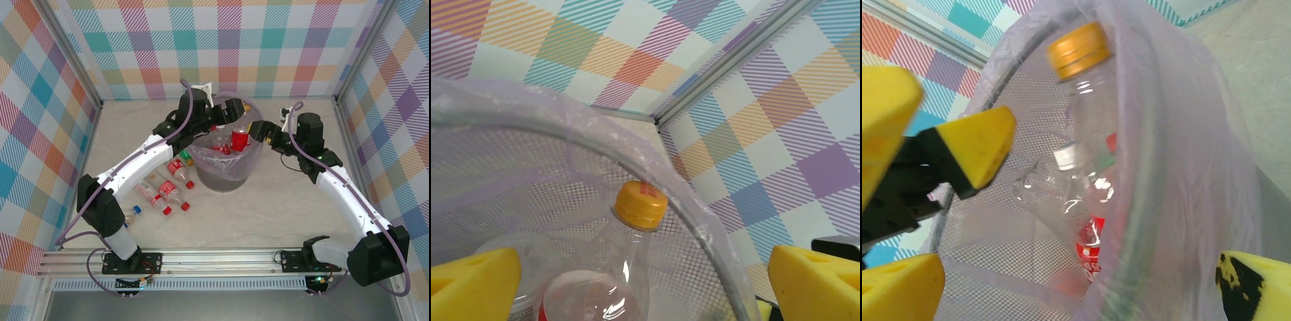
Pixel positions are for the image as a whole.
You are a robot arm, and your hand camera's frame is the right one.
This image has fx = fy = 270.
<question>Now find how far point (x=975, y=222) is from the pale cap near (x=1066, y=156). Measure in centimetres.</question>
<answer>About 11.5 centimetres.</answer>
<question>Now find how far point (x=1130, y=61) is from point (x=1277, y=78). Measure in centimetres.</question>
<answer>About 34.7 centimetres.</answer>
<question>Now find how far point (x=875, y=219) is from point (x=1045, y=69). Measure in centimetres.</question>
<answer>About 16.8 centimetres.</answer>
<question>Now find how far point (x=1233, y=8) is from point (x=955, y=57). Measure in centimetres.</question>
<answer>About 68.7 centimetres.</answer>
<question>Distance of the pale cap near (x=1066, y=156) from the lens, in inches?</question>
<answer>About 11.3 inches.</answer>
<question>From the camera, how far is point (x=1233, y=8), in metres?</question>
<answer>About 0.426 metres.</answer>
